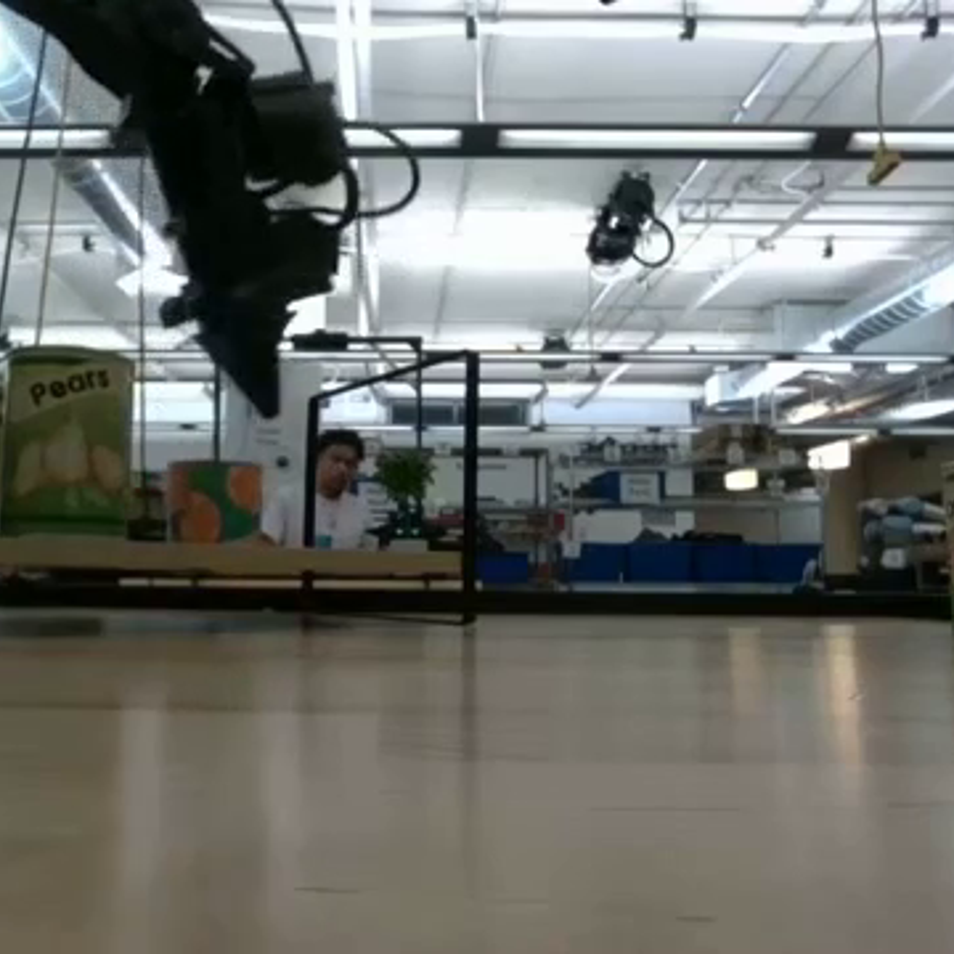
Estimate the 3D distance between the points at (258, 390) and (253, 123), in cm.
17.8
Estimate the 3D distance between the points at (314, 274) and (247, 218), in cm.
8.1
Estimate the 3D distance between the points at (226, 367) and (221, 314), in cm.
3.8
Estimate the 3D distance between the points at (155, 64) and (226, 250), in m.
0.117
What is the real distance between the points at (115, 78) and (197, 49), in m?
0.060
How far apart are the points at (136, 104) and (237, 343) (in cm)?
15.8
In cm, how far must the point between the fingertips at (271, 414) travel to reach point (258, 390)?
2.4
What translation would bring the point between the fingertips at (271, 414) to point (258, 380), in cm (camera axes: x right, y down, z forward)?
-0.7, -2.2, -2.1
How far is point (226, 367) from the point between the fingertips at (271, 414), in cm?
4.6
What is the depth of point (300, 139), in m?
0.587
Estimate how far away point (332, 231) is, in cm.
60.7
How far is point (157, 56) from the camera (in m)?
0.535
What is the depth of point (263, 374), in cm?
60.2
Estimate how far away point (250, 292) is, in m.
0.509
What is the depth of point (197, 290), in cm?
57.8
